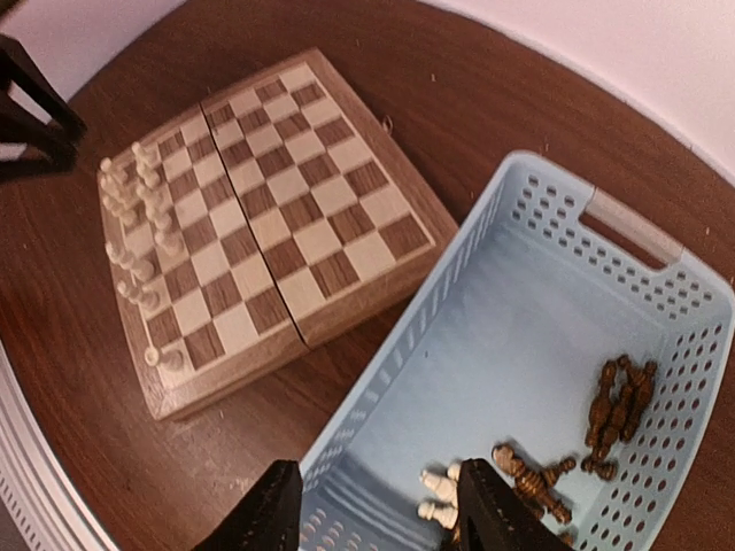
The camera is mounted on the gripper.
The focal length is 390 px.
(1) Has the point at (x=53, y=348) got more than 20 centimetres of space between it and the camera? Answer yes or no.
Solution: yes
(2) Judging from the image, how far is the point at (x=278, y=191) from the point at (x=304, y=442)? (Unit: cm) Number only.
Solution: 20.5
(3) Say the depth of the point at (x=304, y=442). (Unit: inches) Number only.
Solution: 10.8
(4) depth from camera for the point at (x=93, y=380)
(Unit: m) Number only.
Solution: 0.300
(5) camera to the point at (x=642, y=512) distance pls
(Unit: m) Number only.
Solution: 0.175
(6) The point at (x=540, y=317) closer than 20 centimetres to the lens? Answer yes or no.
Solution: no
